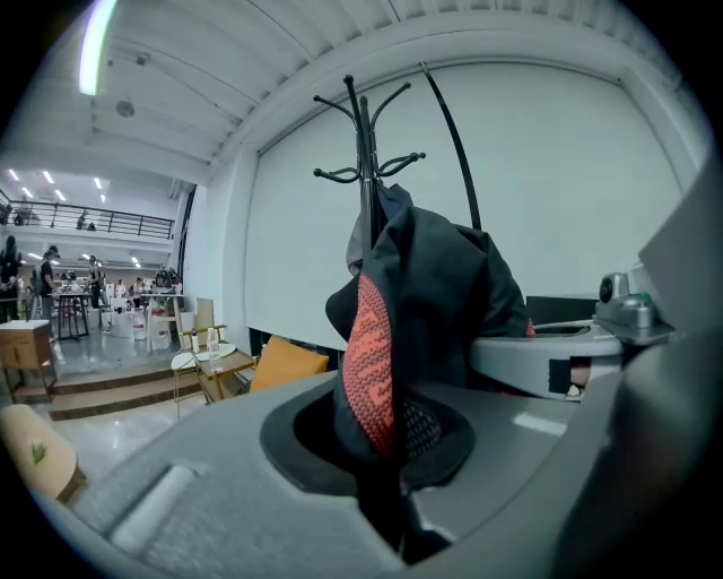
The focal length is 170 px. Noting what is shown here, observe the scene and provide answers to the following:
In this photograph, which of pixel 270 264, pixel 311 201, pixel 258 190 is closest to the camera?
pixel 311 201

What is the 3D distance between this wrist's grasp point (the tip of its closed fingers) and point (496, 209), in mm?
801

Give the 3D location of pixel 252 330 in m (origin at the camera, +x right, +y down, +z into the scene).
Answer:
(-1.087, 0.449, 1.506)

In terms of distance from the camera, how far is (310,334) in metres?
1.006

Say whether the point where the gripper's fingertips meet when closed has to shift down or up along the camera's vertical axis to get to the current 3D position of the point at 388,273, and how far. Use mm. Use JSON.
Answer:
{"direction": "up", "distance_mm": 61}

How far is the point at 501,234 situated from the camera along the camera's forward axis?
55.7 centimetres

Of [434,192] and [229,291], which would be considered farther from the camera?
[229,291]

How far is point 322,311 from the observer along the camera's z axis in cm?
96.0

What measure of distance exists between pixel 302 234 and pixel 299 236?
2.4 centimetres

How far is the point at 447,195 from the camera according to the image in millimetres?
653

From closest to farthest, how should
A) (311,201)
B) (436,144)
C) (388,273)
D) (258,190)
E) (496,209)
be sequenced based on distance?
(388,273), (496,209), (436,144), (311,201), (258,190)

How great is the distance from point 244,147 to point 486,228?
2.290 metres

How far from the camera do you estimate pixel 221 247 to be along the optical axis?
1294 millimetres

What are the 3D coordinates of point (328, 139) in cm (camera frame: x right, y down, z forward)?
(-24.1, -106.3, 100.2)

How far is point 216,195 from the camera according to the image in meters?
1.550

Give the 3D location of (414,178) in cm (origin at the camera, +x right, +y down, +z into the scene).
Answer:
(25.4, -52.1, 72.4)

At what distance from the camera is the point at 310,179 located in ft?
3.475

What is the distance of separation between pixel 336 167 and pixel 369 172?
761 millimetres

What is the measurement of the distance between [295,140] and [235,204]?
81.9 centimetres

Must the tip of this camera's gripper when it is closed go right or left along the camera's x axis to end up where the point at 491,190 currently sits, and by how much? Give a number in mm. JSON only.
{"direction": "right", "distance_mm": 547}

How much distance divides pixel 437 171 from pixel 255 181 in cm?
175.3

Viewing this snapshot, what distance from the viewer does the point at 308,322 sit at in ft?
3.318

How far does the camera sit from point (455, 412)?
0.052 metres

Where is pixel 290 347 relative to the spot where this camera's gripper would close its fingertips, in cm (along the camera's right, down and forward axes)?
(-35.7, 25.3, 67.2)

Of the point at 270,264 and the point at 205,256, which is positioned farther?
the point at 205,256

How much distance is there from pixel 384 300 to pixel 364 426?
0.061 m

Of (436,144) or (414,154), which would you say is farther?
(436,144)
